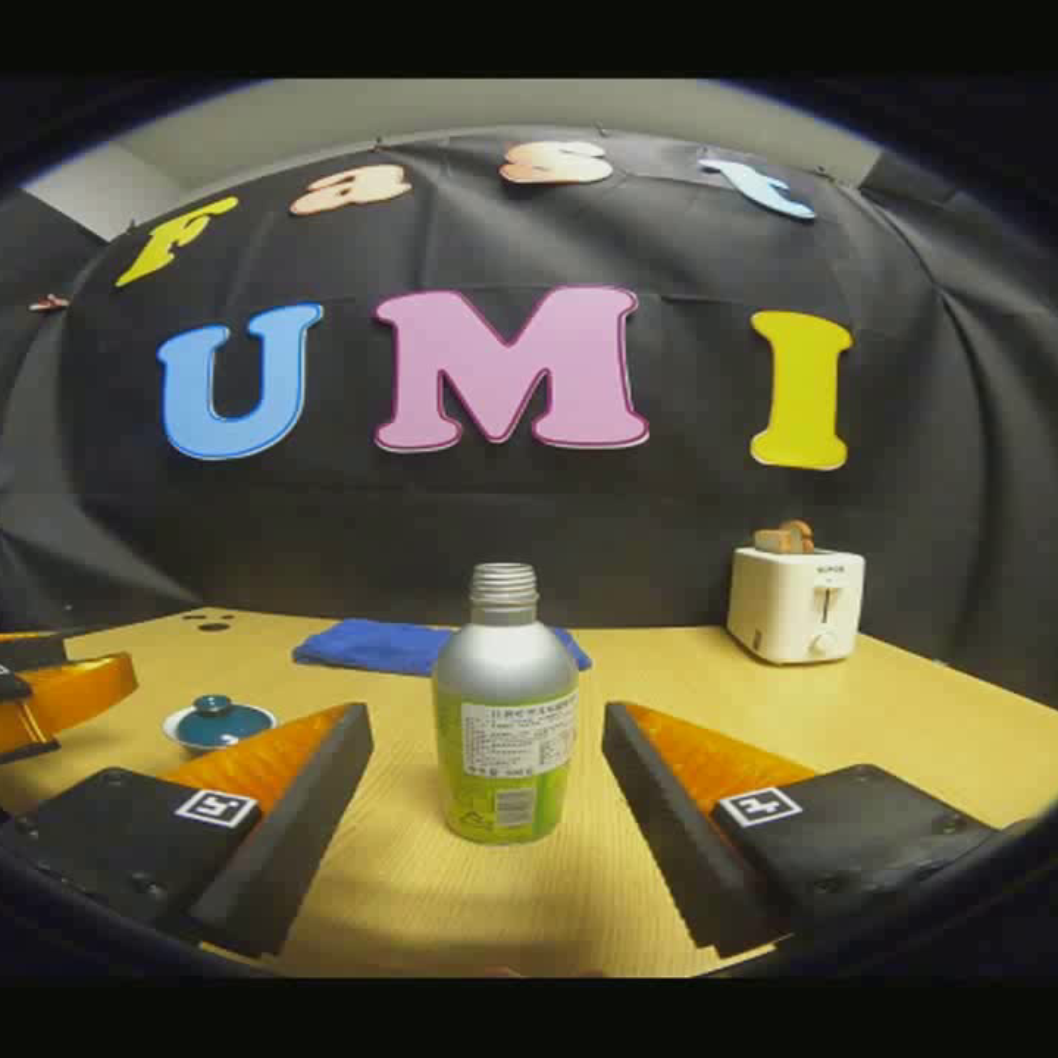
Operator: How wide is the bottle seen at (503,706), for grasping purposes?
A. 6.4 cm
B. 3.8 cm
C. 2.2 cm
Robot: A
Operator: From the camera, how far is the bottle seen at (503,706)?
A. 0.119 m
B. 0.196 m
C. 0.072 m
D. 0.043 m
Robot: B
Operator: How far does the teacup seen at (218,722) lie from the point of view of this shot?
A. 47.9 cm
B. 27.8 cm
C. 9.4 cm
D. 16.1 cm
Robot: B
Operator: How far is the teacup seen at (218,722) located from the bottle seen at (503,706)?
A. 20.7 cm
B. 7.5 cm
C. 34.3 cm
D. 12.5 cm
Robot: A
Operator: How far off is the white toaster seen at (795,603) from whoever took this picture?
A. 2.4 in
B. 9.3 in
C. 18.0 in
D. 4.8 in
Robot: C
